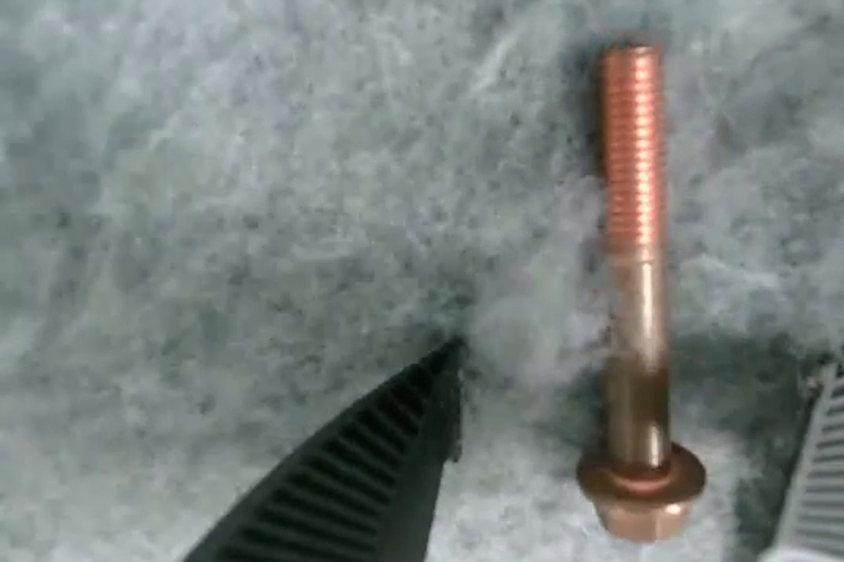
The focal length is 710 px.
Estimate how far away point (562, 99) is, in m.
0.100
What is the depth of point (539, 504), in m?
0.123
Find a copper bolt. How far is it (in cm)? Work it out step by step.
Pixel: (633, 298)
Edge pixels: (601, 95), (648, 541)
Size in the image = √((648 - 601)² + (541 - 95)²) = 448 px
Actual size ≈ 6.7 cm
Distance from the camera = focal length · actual size / size in the image = 710 · 6.7 / 448 = 10.6 cm
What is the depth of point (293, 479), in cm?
9.3
